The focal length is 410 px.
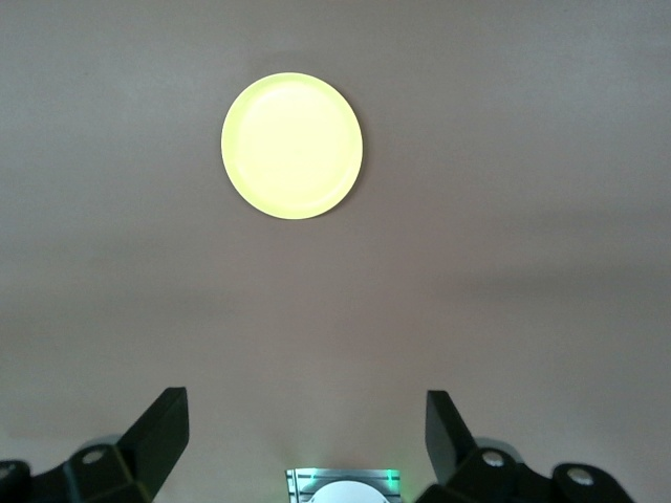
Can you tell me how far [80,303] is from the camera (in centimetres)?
63.9

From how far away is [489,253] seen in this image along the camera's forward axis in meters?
0.564

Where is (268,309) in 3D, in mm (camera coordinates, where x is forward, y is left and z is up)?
(616, 105, -86)

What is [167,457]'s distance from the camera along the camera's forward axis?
13.2 cm

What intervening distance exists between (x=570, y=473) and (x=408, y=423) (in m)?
0.604

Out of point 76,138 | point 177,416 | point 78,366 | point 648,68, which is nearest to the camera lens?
point 177,416

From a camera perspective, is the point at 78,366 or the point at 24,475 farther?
the point at 78,366

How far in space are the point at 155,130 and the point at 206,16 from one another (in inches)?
6.35

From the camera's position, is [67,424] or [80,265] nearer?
[80,265]

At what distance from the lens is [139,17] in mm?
512

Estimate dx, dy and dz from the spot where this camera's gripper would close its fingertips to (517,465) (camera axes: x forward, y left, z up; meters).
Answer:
(-0.061, -0.057, 0.005)

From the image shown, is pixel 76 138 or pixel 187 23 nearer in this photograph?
pixel 187 23

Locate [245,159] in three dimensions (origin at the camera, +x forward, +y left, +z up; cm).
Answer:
(54.9, 12.5, 12.6)

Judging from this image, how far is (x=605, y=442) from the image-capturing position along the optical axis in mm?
636

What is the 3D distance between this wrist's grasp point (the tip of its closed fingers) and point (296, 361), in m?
0.490

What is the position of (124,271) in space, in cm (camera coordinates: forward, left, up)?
(61.7, 32.7, -2.9)

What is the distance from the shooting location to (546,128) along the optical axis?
51.1 cm

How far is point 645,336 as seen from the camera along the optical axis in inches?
22.86

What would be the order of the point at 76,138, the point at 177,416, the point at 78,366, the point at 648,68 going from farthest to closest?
the point at 78,366
the point at 76,138
the point at 648,68
the point at 177,416

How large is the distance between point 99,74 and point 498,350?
68.2 cm

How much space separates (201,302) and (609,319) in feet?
1.971

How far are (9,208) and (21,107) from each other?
151 mm

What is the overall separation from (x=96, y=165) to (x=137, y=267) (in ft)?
0.518

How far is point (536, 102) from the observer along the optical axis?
504 millimetres

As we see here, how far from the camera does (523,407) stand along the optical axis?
0.630m

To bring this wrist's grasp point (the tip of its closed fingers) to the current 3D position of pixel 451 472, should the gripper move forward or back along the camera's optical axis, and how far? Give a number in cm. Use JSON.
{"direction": "back", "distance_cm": 4.9}

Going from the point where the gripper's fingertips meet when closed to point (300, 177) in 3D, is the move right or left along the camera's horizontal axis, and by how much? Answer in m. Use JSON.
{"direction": "left", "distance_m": 0.040}
